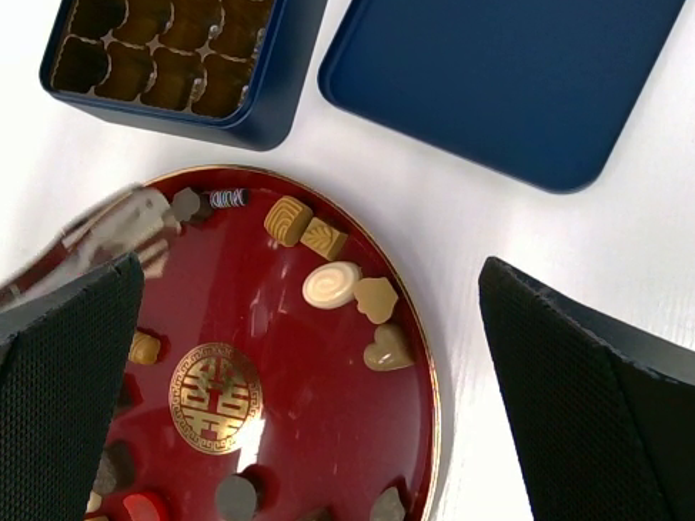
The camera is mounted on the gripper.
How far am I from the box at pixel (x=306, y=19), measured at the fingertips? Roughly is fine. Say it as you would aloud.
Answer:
two hundred sixty-four millimetres
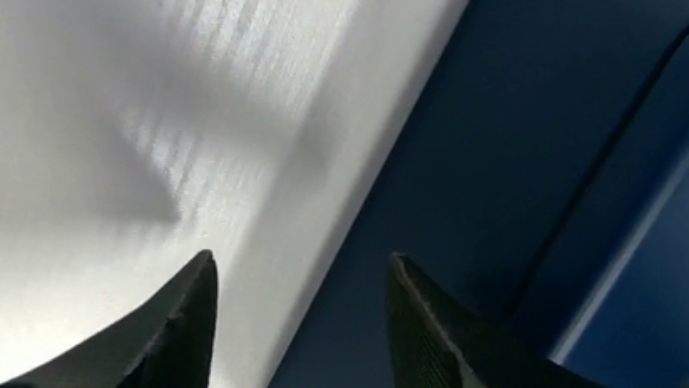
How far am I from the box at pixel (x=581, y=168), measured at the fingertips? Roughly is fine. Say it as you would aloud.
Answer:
sixty-four millimetres
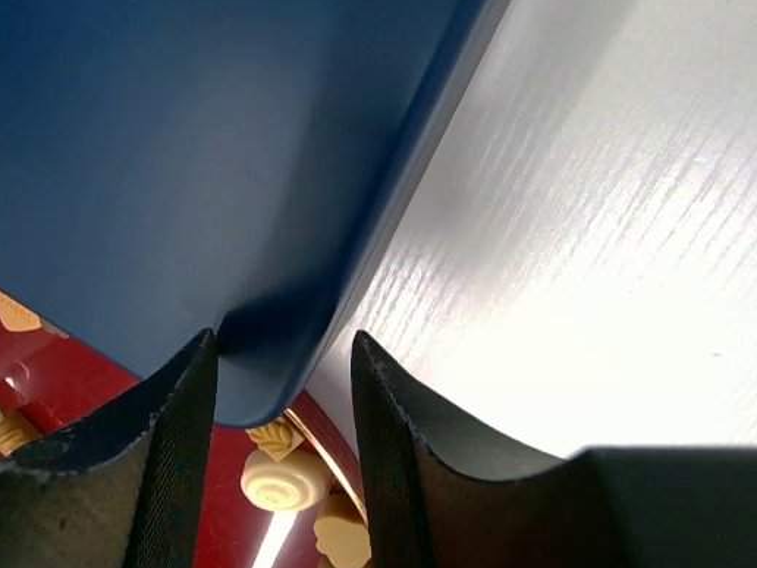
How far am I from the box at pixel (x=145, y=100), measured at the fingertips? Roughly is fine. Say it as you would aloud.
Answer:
seventy millimetres
